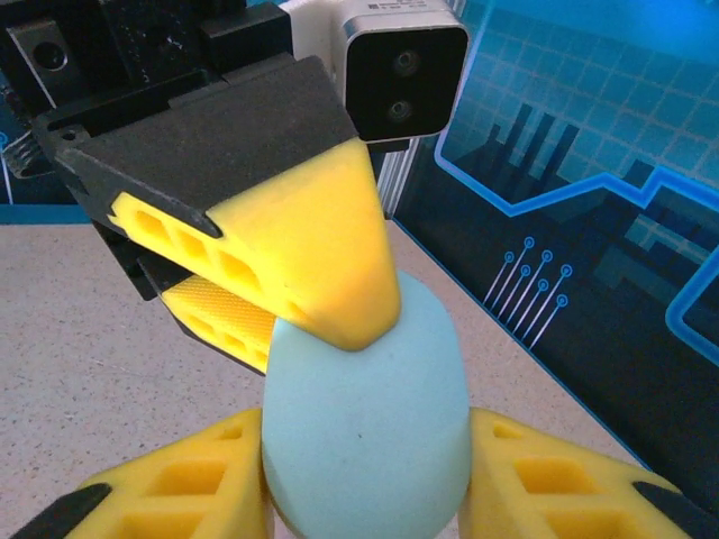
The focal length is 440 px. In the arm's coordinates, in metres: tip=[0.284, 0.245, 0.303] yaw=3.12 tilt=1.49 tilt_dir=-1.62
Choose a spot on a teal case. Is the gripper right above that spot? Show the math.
Teal case: pixel (365, 438)
Going straight down, the gripper lands at: (367, 437)
Gap right in the image ~ -0.004 m
Gap up in the image ~ -0.011 m
Image right, in the arm's axes = (cos(yaw), sin(yaw)) = (cos(3.12), sin(3.12)) = (-1.000, 0.022)
Image up, in the arm's axes = (-sin(yaw), cos(yaw)) = (-0.022, -1.000)
Move = gap right * image right + gap up * image up = -0.004 * (-1.000, 0.022) + (-0.011) * (-0.022, -1.000) = (0.004, 0.011) m
Target = tip + move = (0.284, 0.245) + (0.004, 0.011) = (0.288, 0.256) m
Distance to move = sqrt(0.004**2 + 0.011**2) = 0.012 m
Lined up (within 0.02 m)? 0.012 < 0.02, so yes
